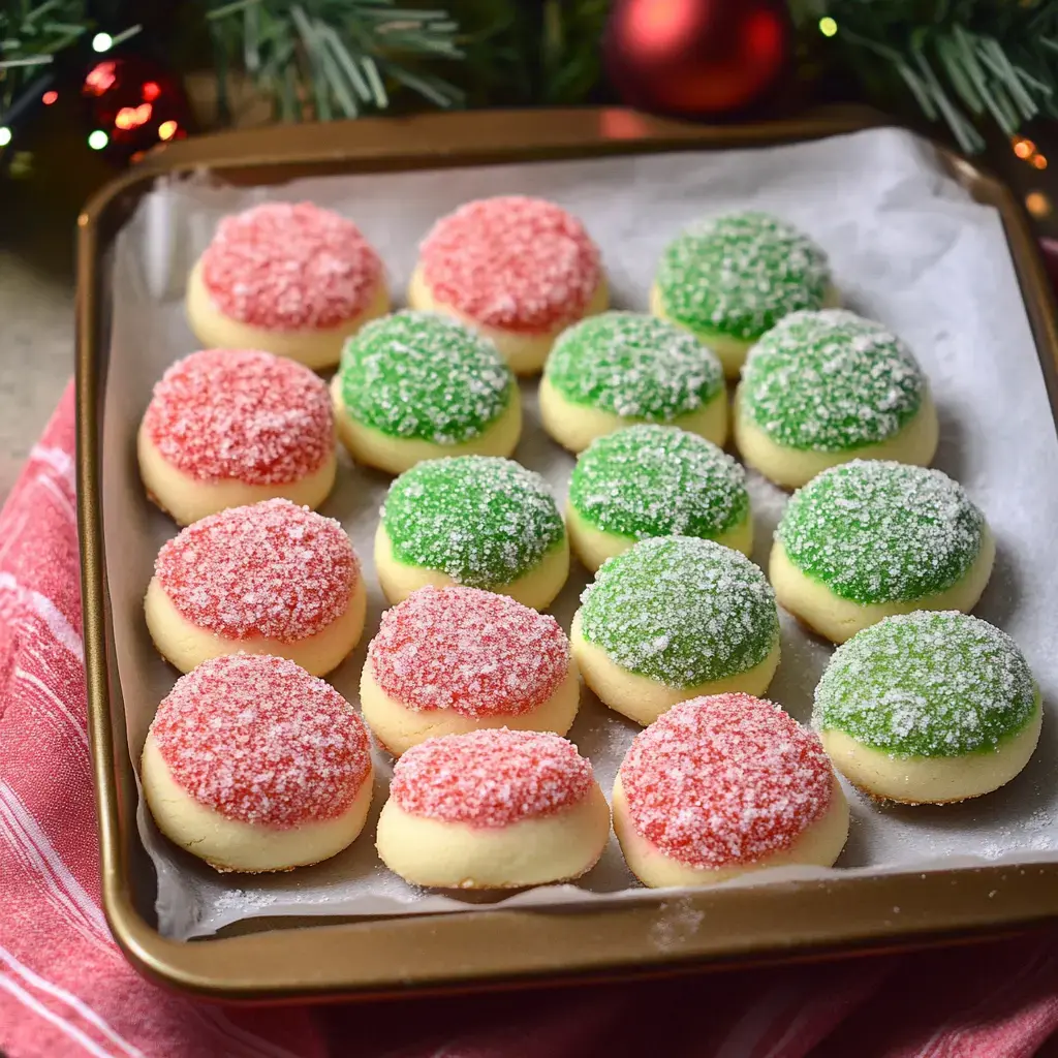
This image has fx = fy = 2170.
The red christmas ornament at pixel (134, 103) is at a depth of 56.9 cm.
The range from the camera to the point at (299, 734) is 43.3 cm.
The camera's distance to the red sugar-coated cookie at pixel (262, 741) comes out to 43.1 cm.
